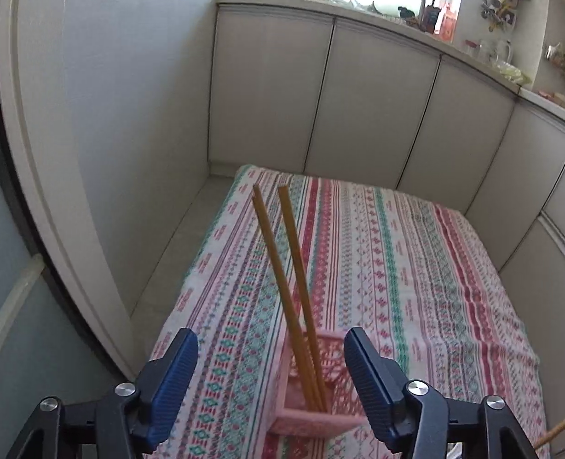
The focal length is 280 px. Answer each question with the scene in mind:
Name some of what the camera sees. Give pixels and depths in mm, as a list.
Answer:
- pink basket (320,422): 168 mm

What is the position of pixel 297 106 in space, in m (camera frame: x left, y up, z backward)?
(-0.058, 0.459, -0.983)

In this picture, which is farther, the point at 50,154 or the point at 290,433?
the point at 290,433

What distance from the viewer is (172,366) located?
8.1cm

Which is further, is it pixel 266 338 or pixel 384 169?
pixel 384 169

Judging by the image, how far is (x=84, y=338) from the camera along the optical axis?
27.9cm

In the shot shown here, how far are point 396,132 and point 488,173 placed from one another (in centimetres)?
49.7

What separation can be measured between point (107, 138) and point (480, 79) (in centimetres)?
122.7

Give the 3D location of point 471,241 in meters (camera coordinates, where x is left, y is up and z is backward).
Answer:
(-0.451, -0.017, -0.567)

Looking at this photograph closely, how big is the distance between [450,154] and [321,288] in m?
0.98

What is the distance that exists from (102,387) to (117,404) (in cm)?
39.6

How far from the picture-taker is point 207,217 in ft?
3.27

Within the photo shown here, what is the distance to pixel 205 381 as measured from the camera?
258mm

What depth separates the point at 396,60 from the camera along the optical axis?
82.8 centimetres

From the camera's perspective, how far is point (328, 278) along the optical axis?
413mm

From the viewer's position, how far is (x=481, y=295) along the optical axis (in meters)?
0.43

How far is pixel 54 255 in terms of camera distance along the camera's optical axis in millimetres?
202

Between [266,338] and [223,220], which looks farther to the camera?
[223,220]
